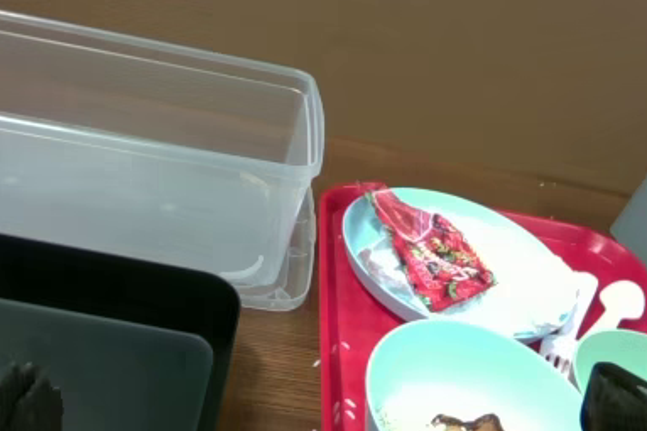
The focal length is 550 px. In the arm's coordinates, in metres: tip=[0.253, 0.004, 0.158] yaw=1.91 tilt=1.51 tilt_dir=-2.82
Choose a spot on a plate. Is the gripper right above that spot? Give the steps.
Plate: at (362, 237)
Where the gripper would land: below the image
Error right in the image ≈ 0.068 m
Error up in the image ≈ 0.301 m
Image right, in the arm's axes = (cos(yaw), sin(yaw)) = (cos(1.91), sin(1.91)) = (-0.333, 0.943)
Image up, in the arm's axes = (-sin(yaw), cos(yaw)) = (-0.943, -0.333)
Move = error right × image right + error up × image up = 0.068 × (-0.333, 0.943) + 0.301 × (-0.943, -0.333) = (-0.306, -0.036) m
New position = tip + move = (0.253, 0.004) + (-0.306, -0.036) = (-0.053, -0.032) m
Length of the move = √((-0.306)² + (-0.036)²) = 0.308 m
Lined up (within 0.02 m)? 0.308 ≥ 0.02, so no
